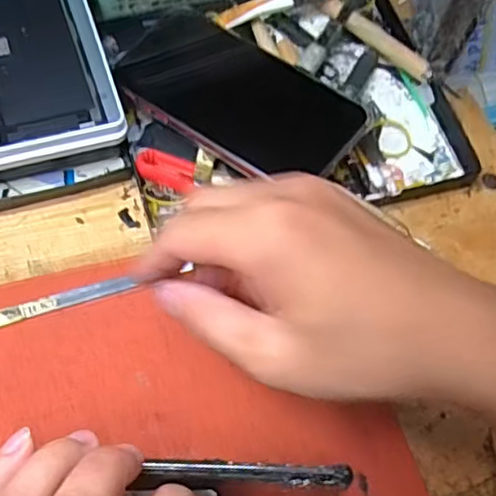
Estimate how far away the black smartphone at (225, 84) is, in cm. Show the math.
Edges: (138, 39), (340, 162)
Actual span parallel to the image plane ≈ 14.3 cm
Span in the image = √((340 − 138)² + (162 − 39)²) = 237 px
Focal length ≈ 610 px
Depth = focal length × actual span ÷ span in the image = 610 × 14.3 ÷ 237 = 36.8 cm
